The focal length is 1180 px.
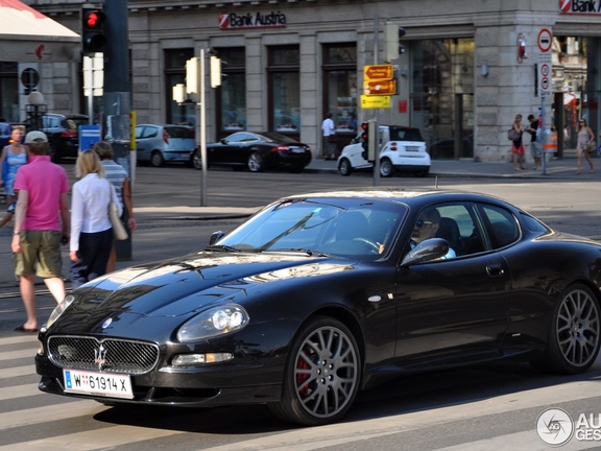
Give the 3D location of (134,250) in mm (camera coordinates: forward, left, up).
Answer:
(17547, 2487, -366)

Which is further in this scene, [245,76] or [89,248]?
[245,76]

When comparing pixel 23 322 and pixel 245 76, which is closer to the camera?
pixel 23 322

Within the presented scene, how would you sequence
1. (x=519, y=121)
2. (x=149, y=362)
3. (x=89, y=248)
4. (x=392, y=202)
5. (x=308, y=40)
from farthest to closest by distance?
(x=308, y=40) → (x=519, y=121) → (x=89, y=248) → (x=392, y=202) → (x=149, y=362)

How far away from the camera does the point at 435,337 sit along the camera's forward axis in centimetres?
749

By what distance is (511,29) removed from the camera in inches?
1537

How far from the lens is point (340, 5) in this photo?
4398 centimetres

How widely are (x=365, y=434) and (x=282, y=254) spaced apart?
143 centimetres

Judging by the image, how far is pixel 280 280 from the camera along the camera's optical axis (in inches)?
271

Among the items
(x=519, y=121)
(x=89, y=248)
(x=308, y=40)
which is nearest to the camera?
(x=89, y=248)

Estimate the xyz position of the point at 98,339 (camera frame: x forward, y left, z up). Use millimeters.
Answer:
(6641, 1142, -646)

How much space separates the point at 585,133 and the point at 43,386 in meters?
30.9

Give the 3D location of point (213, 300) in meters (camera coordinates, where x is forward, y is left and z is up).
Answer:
(6.63, 0.49, -0.42)

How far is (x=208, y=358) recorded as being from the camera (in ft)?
21.0

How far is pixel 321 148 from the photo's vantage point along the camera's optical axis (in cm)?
4557

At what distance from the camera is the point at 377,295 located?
716cm

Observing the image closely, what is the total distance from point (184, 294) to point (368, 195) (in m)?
1.83

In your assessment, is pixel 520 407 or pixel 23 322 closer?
pixel 520 407

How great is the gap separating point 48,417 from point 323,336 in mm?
1833

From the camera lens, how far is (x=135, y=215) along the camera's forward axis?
77.4ft

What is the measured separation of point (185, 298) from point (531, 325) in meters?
2.68

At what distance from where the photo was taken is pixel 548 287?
27.1 ft

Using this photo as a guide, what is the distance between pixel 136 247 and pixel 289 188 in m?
12.9
